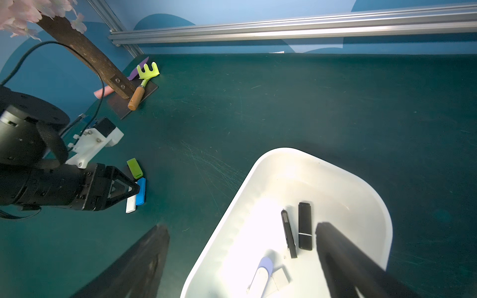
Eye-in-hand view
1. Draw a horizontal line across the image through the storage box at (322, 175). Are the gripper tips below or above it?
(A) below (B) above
A
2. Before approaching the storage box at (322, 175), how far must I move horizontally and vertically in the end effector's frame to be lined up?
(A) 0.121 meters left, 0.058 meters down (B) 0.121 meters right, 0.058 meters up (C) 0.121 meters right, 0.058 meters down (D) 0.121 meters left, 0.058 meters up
C
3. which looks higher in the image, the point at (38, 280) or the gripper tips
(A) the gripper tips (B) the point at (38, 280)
A
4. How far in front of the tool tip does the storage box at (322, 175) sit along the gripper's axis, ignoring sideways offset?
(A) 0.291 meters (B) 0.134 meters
B
